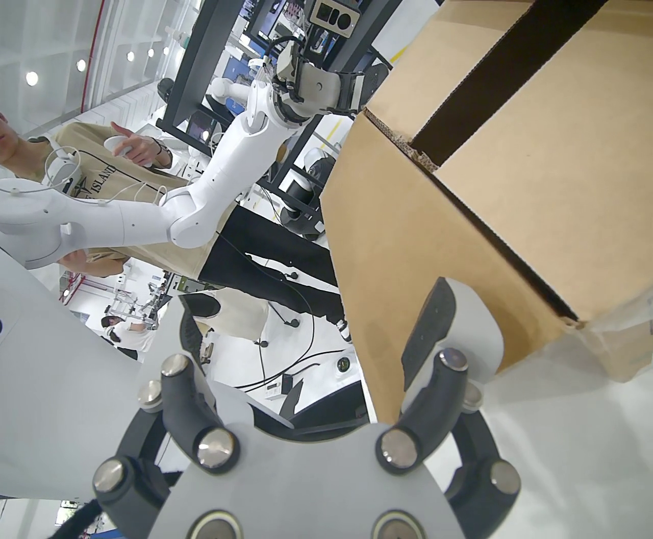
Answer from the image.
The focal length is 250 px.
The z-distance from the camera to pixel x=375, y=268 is 174 mm.
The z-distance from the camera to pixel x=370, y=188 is 206 mm.
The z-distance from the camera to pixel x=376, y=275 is 171 mm.
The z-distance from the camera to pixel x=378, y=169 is 205 mm.
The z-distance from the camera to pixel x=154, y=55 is 4098 mm.
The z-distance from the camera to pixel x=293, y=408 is 885 mm.
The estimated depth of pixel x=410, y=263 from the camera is 145 mm.
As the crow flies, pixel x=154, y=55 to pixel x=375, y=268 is 6335 mm.
